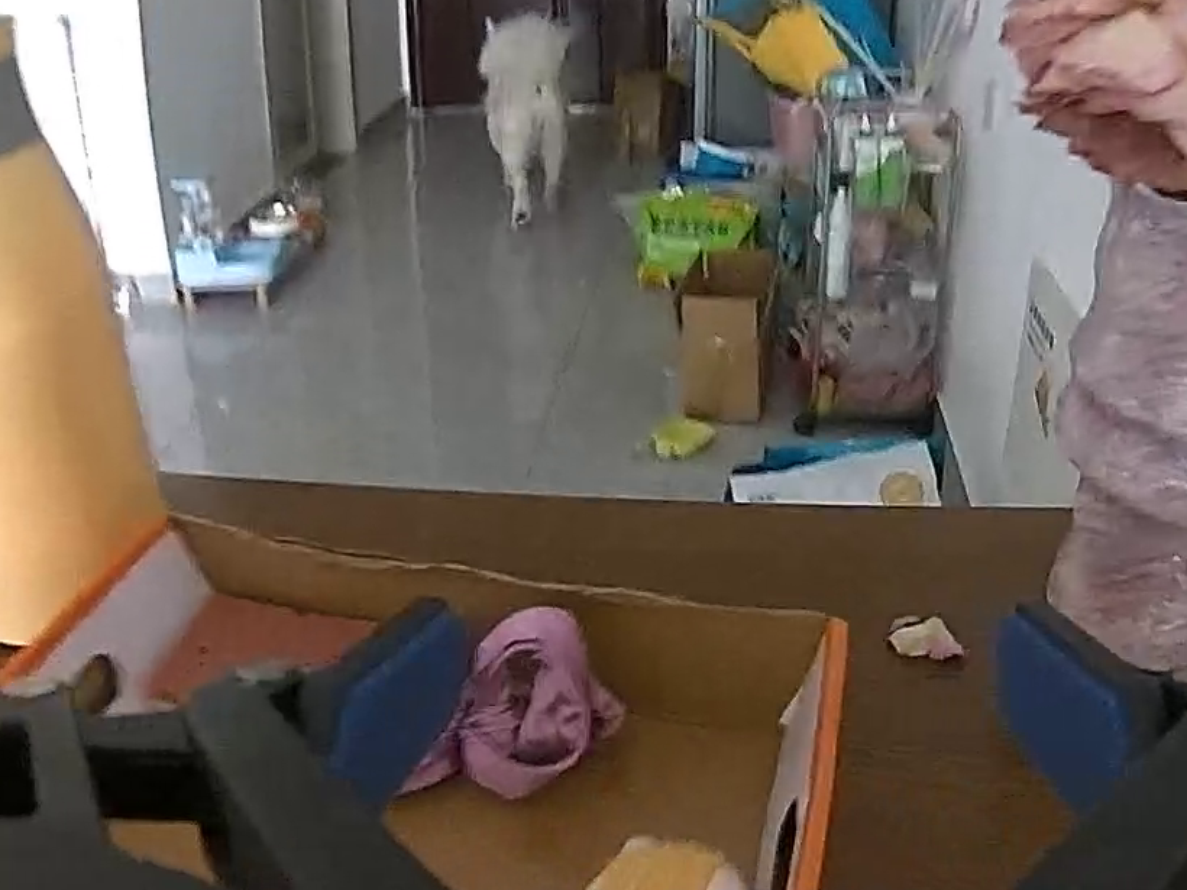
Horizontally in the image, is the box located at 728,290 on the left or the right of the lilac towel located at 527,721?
right
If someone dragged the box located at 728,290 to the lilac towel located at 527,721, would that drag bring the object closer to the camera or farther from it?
closer
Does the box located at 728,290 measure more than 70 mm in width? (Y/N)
Y
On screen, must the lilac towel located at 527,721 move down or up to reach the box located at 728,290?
up
